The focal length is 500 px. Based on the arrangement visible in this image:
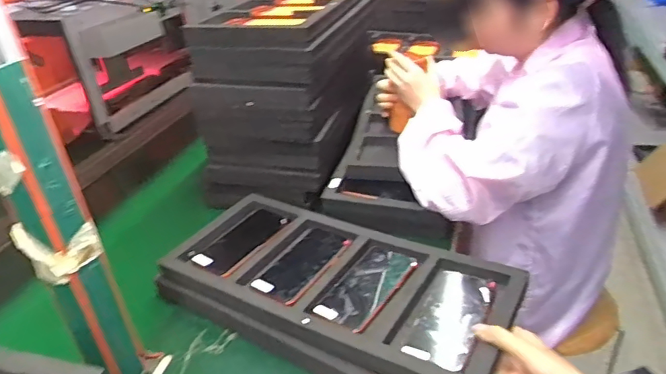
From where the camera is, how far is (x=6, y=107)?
0.415 metres

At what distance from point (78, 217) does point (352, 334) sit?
13.19 inches

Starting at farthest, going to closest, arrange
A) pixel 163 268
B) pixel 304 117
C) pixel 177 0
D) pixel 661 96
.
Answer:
pixel 661 96
pixel 177 0
pixel 304 117
pixel 163 268

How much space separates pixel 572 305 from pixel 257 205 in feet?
2.212

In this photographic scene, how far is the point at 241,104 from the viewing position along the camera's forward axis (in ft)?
2.825

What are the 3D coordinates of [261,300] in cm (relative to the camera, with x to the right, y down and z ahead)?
(-9.7, 15.3, 67.2)

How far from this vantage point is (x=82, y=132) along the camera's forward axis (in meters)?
1.339

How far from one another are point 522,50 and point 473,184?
293 mm

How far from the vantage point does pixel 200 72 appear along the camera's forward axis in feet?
2.874

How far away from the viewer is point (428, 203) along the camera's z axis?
0.823 metres

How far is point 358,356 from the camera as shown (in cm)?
59.3

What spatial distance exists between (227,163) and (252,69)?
7.38 inches

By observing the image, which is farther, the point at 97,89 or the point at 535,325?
the point at 97,89

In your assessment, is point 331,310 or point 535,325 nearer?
point 331,310

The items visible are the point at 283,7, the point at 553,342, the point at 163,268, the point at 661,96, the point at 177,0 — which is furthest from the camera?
the point at 661,96

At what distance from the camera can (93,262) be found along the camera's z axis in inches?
20.75

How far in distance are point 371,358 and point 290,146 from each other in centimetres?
41.8

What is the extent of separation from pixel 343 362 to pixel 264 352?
0.422 feet

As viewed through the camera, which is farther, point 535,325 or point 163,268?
point 535,325

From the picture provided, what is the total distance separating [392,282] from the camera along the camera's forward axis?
70.0 centimetres

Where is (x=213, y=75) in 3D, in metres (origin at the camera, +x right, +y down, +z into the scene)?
(-0.210, -0.197, 0.874)

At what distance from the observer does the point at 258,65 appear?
0.837 metres

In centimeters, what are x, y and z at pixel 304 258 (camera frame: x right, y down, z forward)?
(-4.4, 10.9, 76.0)
